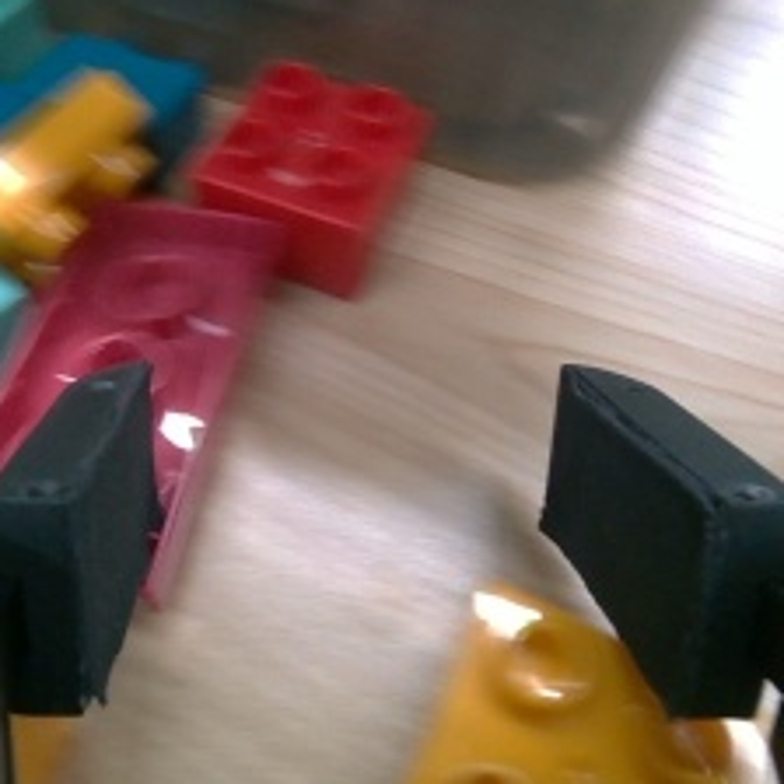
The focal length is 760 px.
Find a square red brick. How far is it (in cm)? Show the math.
Pixel: (313, 166)
Edges: (230, 134), (396, 208)
Apparent size = √((396 − 230)² + (208 − 134)²) = 182 px
Real size ≈ 3.1 cm
Depth = focal length × real size / apparent size = 760 × 3.1 / 182 = 12.9 cm
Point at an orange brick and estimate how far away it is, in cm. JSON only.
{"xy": [530, 698], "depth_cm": 9.2}
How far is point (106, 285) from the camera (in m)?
0.12
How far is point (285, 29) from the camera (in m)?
0.14
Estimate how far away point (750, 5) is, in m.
0.18
